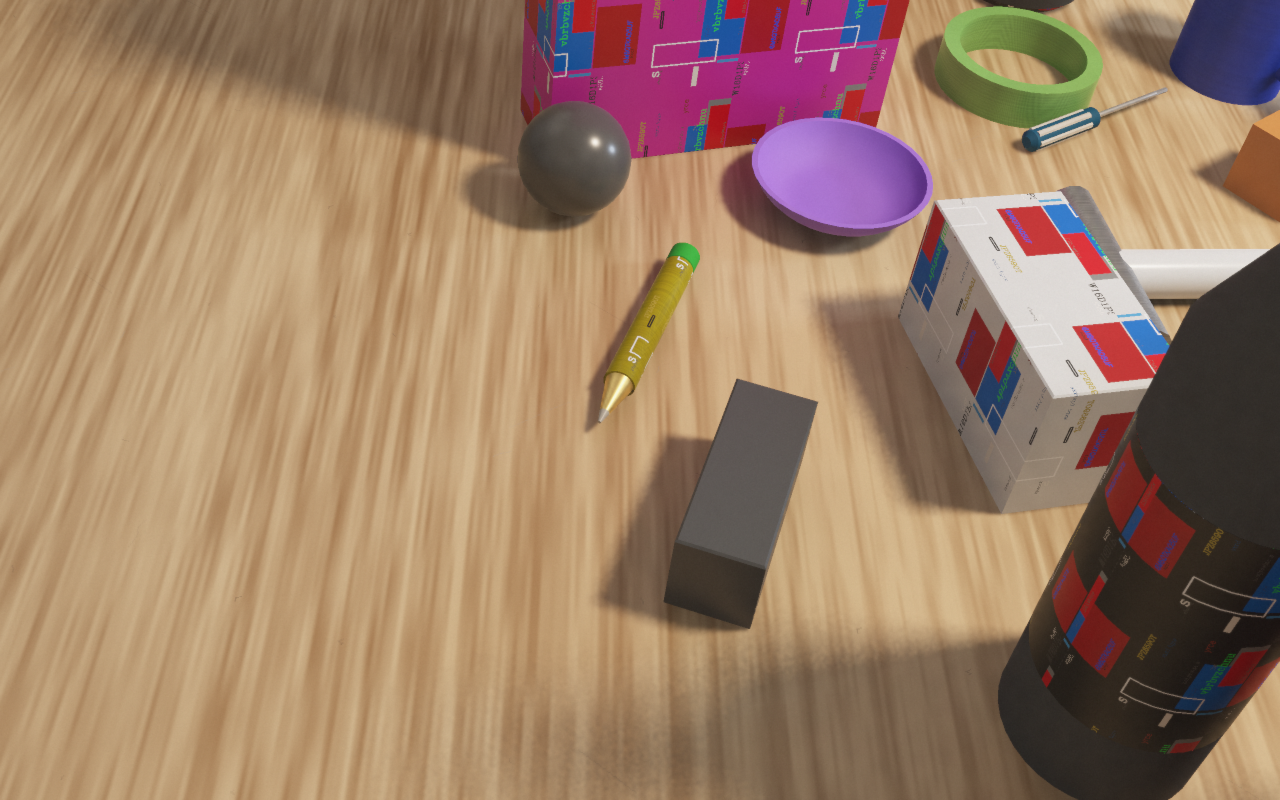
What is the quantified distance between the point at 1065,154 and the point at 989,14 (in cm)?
11.3

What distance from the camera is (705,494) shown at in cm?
53.3

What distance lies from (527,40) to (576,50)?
0.053 metres

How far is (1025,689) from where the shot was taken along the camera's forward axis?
0.500 meters

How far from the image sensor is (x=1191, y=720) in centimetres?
45.7

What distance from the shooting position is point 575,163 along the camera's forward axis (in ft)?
2.184

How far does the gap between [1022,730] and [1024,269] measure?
20.0 centimetres

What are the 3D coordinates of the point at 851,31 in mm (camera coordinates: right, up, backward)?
(111, 194, -731)

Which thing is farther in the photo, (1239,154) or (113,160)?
(1239,154)

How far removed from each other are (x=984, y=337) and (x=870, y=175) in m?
0.184

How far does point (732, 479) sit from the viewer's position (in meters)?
0.539

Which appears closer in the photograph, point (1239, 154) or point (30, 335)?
point (30, 335)

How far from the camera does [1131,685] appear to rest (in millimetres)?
453

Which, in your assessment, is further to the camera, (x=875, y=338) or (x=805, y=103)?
(x=805, y=103)

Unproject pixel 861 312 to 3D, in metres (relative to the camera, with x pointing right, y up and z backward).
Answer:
(0.108, 0.043, -0.677)

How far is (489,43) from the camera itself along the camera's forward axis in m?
0.811

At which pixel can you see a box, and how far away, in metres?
(1029, 343), 0.563 metres

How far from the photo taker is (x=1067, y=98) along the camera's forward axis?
31.27 inches
